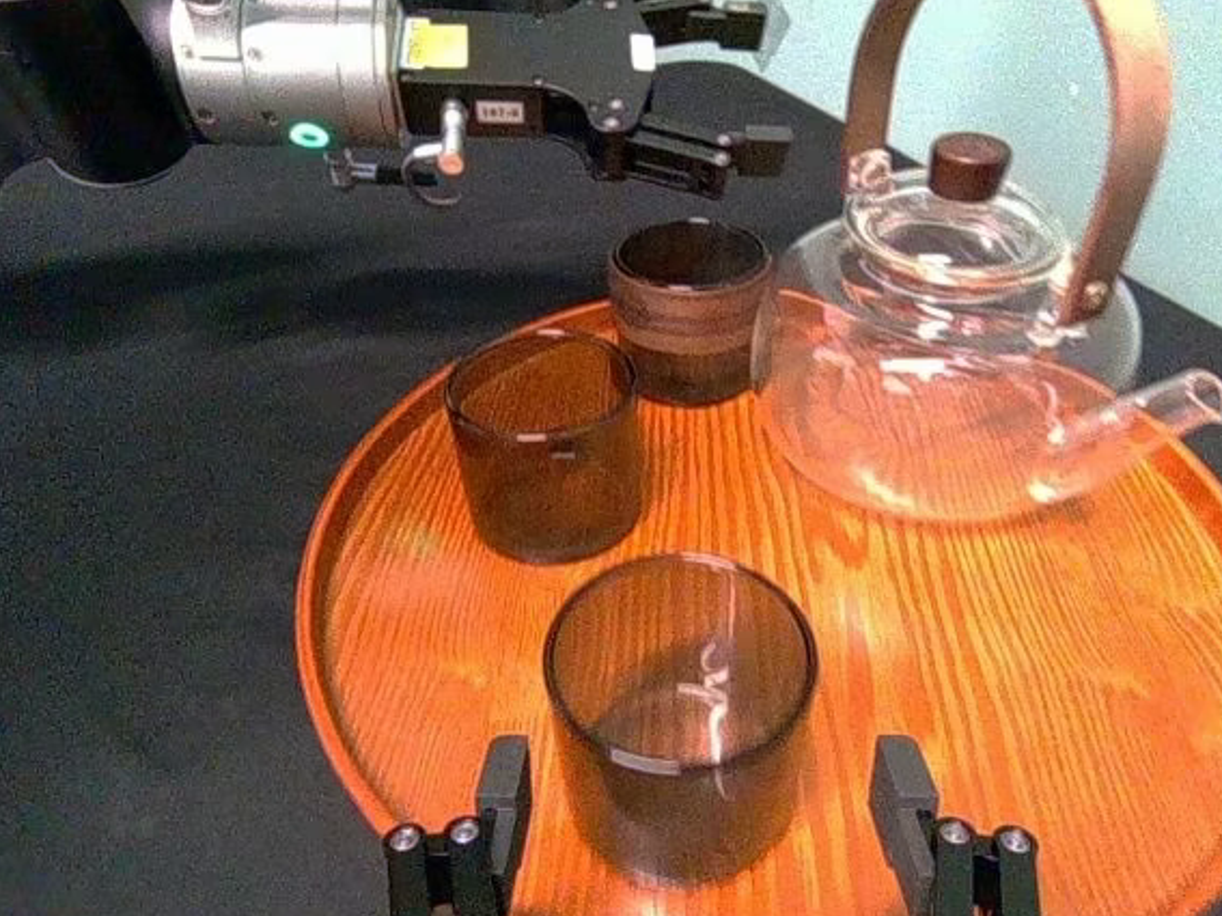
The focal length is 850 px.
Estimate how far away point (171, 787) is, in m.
0.248
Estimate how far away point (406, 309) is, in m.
0.458
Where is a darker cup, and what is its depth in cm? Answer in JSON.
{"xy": [542, 401], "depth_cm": 33.5}
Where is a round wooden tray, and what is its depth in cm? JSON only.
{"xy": [1087, 660], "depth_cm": 27.1}
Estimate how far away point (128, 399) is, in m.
0.401
